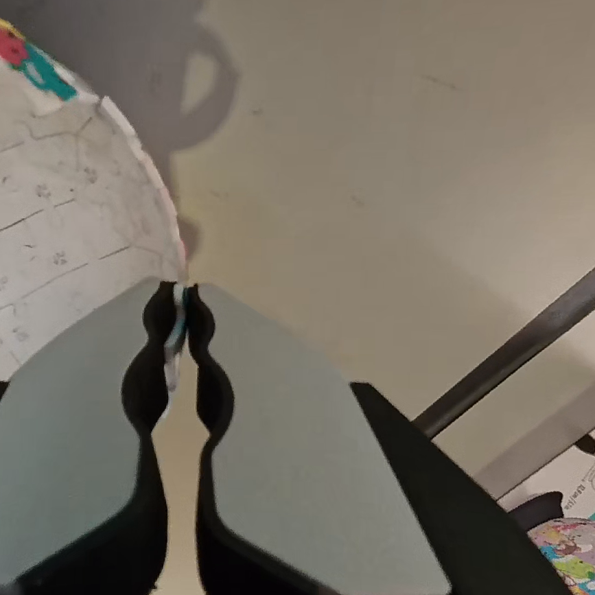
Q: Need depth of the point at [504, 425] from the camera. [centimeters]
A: 34 cm.
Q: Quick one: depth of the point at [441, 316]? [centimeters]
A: 28 cm.
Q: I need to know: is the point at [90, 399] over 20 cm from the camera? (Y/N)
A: N.
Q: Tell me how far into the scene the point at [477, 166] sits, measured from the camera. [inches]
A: 10 in.
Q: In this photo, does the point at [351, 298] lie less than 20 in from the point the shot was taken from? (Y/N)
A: Y.
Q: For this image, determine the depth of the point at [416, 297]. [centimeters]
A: 27 cm.
